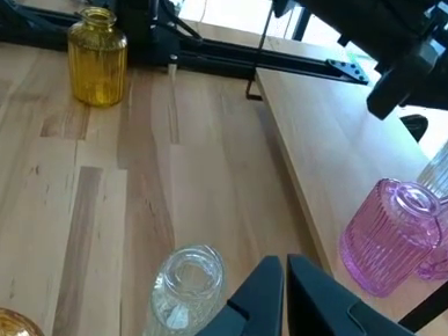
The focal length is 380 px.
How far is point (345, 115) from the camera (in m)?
0.494
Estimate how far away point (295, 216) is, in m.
0.402
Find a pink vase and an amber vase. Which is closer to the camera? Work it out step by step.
Pink vase: at (391, 235), depth ≈ 26.5 cm
Amber vase: at (97, 43), depth ≈ 39.3 cm
Depths: 26.5 < 39.3
Closer to the camera: pink vase
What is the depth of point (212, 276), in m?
0.233
